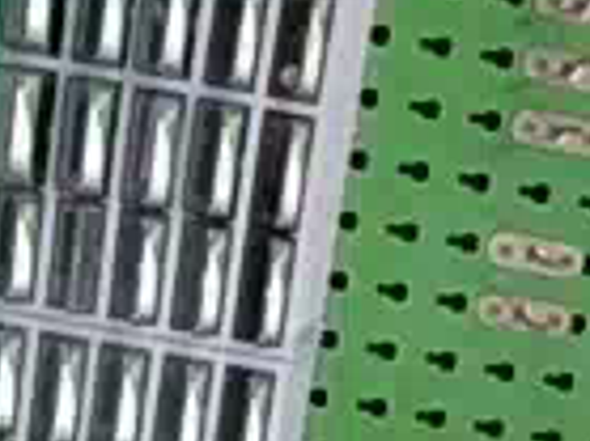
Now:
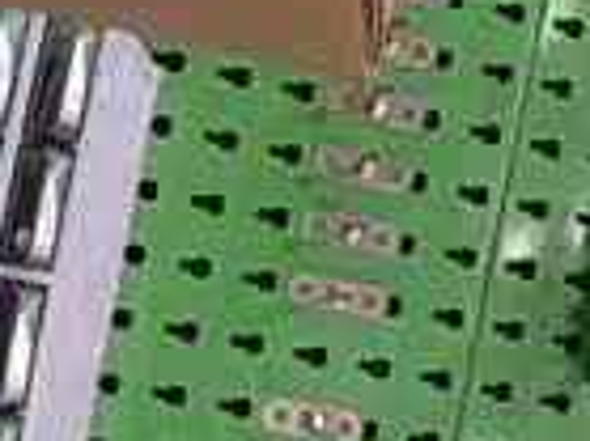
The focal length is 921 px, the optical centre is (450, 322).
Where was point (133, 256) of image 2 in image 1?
[367, 99]
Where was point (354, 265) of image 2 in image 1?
[575, 103]
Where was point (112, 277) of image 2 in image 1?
[350, 120]
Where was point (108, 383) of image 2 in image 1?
[347, 221]
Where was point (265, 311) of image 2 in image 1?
[489, 150]
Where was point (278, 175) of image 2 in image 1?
[502, 17]
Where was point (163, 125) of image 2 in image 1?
out of view
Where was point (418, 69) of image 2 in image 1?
out of view
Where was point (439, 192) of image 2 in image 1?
out of view
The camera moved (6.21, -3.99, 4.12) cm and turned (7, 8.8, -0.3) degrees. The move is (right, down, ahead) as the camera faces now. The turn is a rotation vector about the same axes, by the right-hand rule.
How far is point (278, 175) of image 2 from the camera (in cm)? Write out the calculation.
In image 1: (502, 17)
Lens distortion: small
Corrected for the turn = (502, 17) rotated by (-7, -8.8, 0.3) degrees = (362, 137)
Shift in x = 362 - 278 = 84 px
Pixels from centre = 362 - 450 = -88 px
Depth = (focal length * move right - pixels from centre * move ahead) / shift = (921 * 6.21 - (-88) * 4.12) / 84 = (5719.41 - (-362.56)) / 84 = 6081.97 / 84 = 72.4 cm
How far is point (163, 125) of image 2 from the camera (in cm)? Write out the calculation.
In image 1: out of view, so can't triangulate
Estimated depth ~ 71.1 cm
